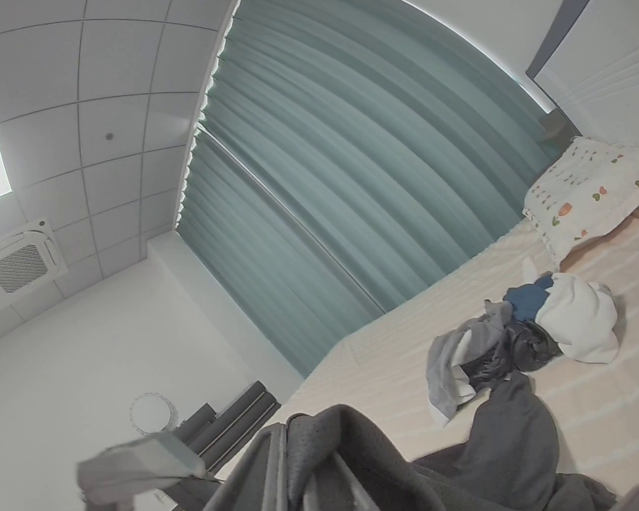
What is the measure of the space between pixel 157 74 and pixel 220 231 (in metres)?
1.729

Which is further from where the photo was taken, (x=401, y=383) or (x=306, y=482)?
(x=401, y=383)

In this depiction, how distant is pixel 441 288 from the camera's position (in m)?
1.268

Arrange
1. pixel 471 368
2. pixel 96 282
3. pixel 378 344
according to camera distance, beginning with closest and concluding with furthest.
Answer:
pixel 471 368 < pixel 378 344 < pixel 96 282

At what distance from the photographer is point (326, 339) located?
2571 millimetres

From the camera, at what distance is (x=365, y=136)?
64.43 inches

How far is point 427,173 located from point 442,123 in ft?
1.034

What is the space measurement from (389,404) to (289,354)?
2.566m

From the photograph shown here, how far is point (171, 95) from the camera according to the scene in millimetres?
1859

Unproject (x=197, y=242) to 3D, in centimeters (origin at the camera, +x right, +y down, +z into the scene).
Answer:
(-160.4, -21.2, 314.0)

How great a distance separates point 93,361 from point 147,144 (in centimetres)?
252.5

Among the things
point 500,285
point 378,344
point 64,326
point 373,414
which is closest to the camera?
point 373,414

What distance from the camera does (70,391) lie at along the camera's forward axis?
5.695 feet

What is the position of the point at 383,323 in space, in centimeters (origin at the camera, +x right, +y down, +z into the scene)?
(40.6, 41.1, 153.4)

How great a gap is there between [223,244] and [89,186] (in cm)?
156.5

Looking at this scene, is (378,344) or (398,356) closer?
(398,356)

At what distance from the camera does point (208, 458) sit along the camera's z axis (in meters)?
1.871

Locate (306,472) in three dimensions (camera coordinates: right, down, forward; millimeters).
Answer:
(-2, 61, 57)

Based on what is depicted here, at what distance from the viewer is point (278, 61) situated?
1.683 m

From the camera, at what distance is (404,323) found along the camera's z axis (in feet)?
4.085

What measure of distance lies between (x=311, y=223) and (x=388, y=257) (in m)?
0.682

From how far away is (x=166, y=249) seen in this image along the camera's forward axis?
3.079 metres

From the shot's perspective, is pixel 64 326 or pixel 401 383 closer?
pixel 401 383
